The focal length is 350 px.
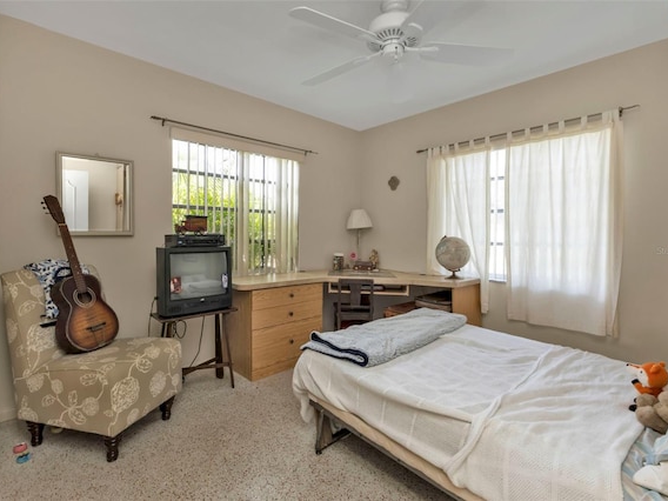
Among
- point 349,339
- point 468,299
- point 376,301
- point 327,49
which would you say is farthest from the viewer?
point 376,301

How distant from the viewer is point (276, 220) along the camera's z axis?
3596 millimetres

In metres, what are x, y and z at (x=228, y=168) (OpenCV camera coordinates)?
(-0.99, -0.77, 3.22)

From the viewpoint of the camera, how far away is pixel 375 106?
12.0ft

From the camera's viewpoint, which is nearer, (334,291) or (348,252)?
(334,291)

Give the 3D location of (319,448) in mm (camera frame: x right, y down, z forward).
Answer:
(-85, 1101, 1922)

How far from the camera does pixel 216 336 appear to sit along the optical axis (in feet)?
9.51

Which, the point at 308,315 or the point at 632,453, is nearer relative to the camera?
the point at 632,453

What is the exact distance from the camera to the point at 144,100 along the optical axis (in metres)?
2.68

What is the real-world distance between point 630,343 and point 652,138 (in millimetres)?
1492

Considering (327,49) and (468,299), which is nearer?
(327,49)

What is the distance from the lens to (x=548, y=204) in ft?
9.63

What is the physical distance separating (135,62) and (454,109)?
9.58ft

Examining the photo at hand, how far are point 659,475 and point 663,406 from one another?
0.35m

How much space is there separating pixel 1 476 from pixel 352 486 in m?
1.73

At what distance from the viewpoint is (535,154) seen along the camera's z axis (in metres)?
3.01

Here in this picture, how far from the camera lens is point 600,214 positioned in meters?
2.70

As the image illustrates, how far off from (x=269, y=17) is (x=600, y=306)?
3.12 metres

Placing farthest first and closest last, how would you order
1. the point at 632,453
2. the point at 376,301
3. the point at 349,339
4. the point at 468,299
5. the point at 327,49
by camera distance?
the point at 376,301 → the point at 468,299 → the point at 327,49 → the point at 349,339 → the point at 632,453

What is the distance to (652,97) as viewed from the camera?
252cm

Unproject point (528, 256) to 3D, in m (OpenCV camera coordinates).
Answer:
(1.68, 0.06, 3.06)

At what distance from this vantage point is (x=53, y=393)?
69.9 inches

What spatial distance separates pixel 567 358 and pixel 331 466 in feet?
4.53
